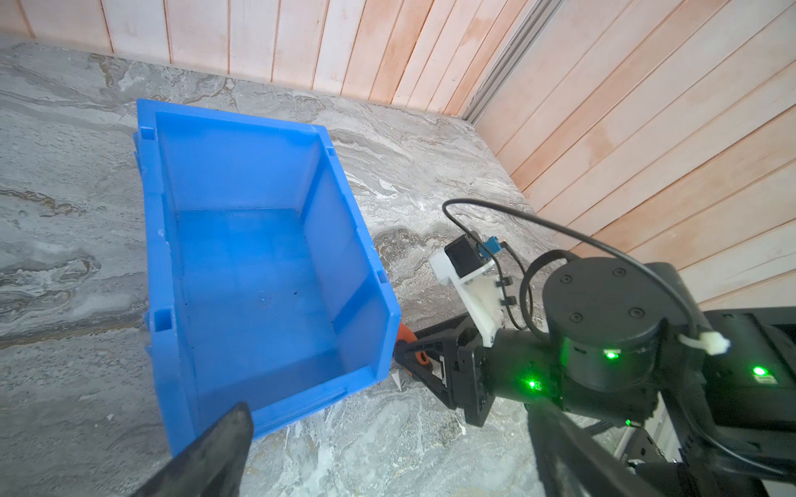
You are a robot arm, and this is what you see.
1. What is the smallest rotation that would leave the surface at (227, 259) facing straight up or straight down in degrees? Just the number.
1
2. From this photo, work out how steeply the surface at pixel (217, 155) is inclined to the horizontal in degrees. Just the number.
90
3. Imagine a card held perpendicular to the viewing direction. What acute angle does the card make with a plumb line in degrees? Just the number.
46
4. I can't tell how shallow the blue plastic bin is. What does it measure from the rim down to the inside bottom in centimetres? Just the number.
11
